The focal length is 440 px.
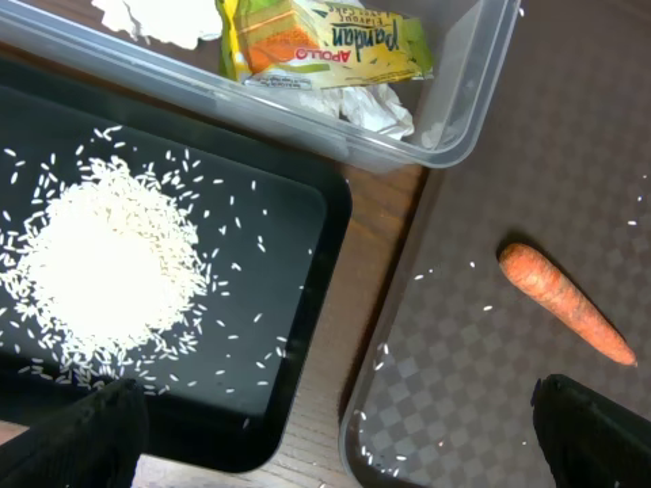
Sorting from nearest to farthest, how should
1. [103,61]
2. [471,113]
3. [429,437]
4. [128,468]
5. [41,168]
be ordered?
[128,468] < [471,113] < [103,61] < [41,168] < [429,437]

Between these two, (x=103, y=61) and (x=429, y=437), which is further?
(x=429, y=437)

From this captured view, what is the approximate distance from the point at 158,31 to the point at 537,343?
0.332 m

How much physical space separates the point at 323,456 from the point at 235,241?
6.19 inches

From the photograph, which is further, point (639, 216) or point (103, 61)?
point (639, 216)

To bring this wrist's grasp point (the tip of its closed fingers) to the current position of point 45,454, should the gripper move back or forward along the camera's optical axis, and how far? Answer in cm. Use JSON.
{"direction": "back", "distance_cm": 2.8}

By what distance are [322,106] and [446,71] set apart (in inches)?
3.09

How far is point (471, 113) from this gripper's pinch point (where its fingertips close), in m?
0.164

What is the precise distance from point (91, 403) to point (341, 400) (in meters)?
0.240

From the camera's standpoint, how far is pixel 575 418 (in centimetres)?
7.4

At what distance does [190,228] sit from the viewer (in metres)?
0.286

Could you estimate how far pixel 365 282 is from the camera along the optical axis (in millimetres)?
303

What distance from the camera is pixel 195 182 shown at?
287 millimetres

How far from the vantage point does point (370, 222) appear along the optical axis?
303 mm

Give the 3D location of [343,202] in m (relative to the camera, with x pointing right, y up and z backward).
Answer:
(0.012, 0.026, -0.282)

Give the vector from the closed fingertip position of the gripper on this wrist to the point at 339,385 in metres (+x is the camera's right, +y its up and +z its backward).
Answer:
(0.008, -0.063, -0.206)

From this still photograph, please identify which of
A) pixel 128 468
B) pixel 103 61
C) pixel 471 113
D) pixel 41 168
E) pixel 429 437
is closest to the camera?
pixel 128 468

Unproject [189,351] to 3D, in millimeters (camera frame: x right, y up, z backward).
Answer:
(-88, -70, -286)

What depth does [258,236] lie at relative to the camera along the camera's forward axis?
292 mm

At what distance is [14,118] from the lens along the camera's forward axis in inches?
10.79

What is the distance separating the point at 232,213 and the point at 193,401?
0.125m

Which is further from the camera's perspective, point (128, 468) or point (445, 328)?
point (445, 328)

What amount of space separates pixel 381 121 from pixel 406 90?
30 millimetres

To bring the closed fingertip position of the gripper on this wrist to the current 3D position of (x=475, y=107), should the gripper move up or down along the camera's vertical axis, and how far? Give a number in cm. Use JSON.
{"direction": "up", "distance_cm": 9.9}

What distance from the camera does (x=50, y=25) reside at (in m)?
0.193

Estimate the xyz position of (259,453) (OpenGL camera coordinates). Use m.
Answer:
(-0.039, -0.126, -0.264)

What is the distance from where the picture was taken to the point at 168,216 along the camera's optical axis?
0.934ft
